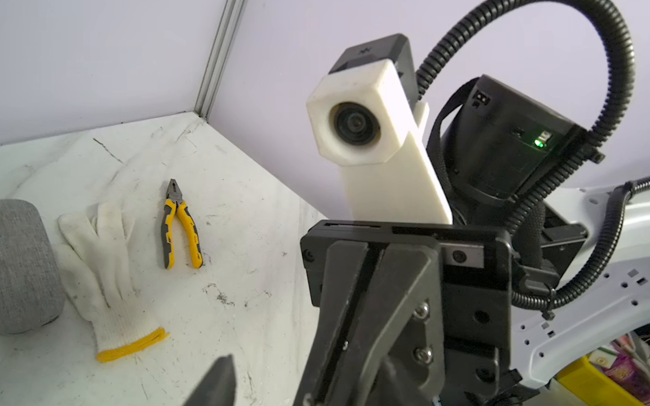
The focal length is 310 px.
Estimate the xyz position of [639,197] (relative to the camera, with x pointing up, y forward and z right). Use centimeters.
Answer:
(0.4, 27.0, 26.0)

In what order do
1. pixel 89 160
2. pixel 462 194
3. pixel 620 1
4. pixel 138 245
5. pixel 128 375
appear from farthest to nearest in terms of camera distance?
1. pixel 620 1
2. pixel 89 160
3. pixel 138 245
4. pixel 128 375
5. pixel 462 194

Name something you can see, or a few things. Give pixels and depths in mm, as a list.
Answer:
- white glove [105,271]: 358 mm
- grey pouch [13,262]: 298 mm

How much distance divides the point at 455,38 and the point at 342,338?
12.5 cm

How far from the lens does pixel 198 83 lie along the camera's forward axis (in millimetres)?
766

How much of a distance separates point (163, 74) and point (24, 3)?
0.272 m

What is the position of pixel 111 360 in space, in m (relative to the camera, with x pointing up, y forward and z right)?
(-0.154, 0.315, -0.224)

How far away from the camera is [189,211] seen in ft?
1.644

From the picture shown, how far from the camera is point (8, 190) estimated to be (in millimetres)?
383

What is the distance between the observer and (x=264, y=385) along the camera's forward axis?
0.385 m

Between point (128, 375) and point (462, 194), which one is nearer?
point (462, 194)

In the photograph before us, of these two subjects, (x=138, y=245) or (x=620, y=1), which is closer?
(x=138, y=245)

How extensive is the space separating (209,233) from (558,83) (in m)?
0.670

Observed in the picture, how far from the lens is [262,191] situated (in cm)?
67.7

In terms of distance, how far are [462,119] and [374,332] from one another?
13.9cm

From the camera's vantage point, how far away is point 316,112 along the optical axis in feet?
0.402

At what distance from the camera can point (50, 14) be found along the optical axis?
408 mm

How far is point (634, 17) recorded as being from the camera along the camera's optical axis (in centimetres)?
52.4
